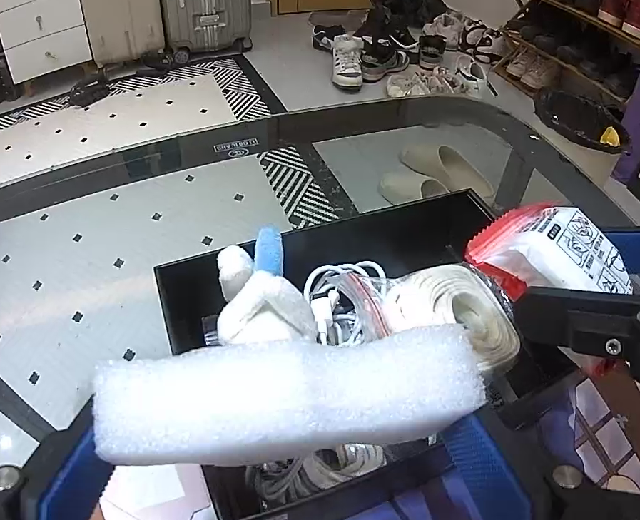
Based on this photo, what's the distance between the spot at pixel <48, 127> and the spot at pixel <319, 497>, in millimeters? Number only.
1534
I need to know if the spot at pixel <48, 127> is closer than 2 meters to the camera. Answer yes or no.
Yes
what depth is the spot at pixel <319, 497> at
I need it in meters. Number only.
0.123
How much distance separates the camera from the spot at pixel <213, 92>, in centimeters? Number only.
136.7
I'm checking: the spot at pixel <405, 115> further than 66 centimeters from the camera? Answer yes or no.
No
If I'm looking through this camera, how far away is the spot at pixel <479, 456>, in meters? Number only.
0.088
